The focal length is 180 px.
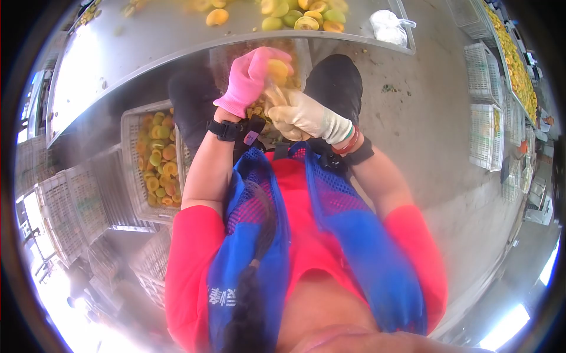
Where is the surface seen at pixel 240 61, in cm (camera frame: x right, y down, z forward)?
(-7.5, -17.8, 21.9)

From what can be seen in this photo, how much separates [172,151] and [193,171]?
0.52 metres

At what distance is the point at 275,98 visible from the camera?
0.27 metres

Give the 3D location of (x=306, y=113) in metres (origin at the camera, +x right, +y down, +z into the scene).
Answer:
(0.024, -0.106, 0.270)

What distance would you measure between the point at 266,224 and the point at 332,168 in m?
0.18

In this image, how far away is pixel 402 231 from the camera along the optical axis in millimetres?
227

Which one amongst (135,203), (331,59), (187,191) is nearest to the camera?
(187,191)

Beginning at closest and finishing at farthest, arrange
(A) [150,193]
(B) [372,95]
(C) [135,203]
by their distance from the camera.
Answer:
(C) [135,203], (A) [150,193], (B) [372,95]

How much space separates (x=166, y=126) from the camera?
63.7 centimetres

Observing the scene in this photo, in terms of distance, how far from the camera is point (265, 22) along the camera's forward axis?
0.35 meters

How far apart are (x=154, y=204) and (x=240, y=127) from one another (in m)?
0.79

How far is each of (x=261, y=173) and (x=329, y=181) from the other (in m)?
0.13

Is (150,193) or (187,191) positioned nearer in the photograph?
(187,191)

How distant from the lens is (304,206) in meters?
0.29

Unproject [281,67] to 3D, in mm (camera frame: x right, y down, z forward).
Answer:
(-15, -172, 236)

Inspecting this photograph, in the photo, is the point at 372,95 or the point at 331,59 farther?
the point at 372,95

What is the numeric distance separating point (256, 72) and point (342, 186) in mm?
232

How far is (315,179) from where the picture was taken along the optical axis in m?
0.33

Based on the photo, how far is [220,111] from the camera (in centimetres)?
27.6

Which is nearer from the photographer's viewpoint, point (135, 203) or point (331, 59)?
point (331, 59)

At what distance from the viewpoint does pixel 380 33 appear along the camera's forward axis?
1.154 ft

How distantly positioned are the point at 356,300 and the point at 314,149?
0.29m

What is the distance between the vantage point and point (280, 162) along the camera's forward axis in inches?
15.77
